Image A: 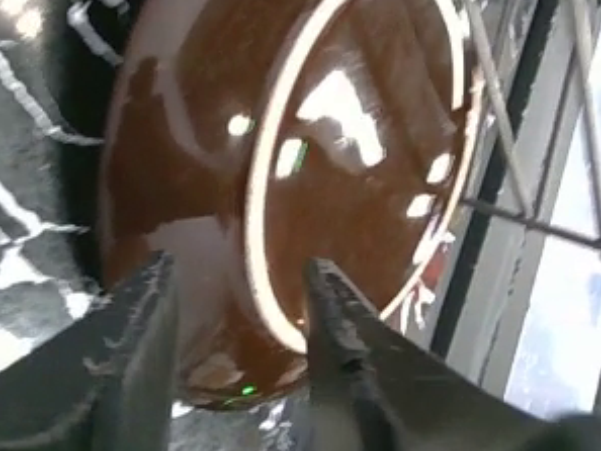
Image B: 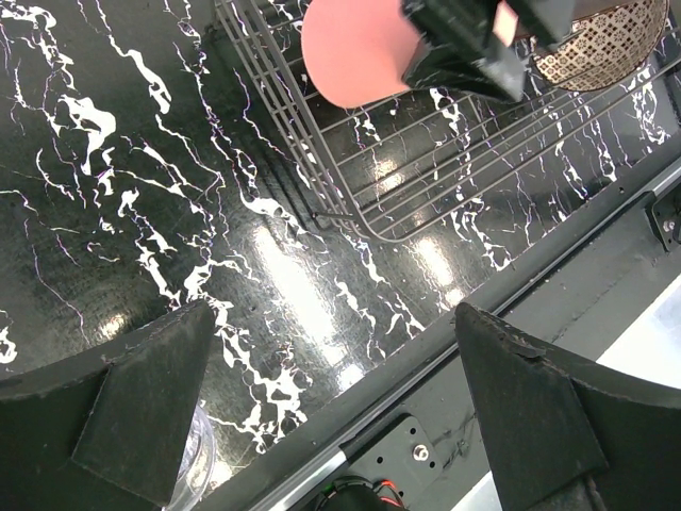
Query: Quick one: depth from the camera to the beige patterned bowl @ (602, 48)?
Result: roughly 16.5 inches
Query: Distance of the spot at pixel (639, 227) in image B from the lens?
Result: roughly 20.6 inches
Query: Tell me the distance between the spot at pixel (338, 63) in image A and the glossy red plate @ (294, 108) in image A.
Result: roughly 0.7 inches
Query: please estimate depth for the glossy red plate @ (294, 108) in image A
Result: roughly 6.3 inches
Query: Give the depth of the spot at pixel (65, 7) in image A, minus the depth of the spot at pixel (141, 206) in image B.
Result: -6.5 inches
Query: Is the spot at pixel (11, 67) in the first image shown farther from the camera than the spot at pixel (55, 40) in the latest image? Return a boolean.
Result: false
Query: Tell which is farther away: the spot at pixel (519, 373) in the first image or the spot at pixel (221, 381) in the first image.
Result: the spot at pixel (519, 373) in the first image
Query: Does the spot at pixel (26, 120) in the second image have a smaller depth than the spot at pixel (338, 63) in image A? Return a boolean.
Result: false
